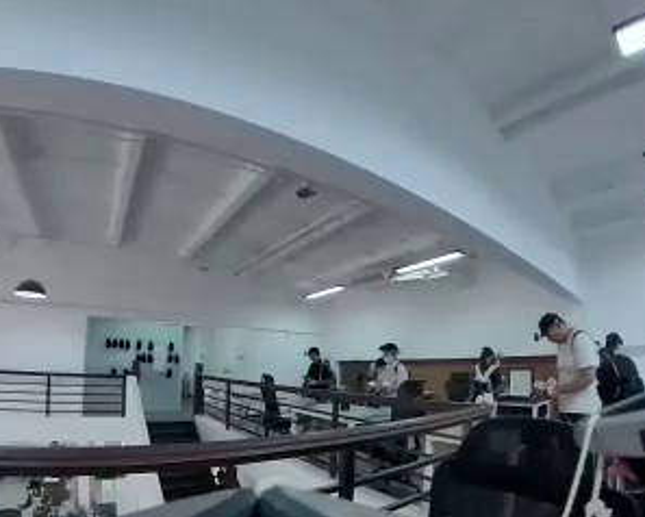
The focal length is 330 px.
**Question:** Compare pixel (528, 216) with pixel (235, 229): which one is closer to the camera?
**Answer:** pixel (528, 216)

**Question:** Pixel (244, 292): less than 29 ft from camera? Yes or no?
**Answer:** Yes.

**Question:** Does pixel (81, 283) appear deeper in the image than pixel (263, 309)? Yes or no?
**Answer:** No.

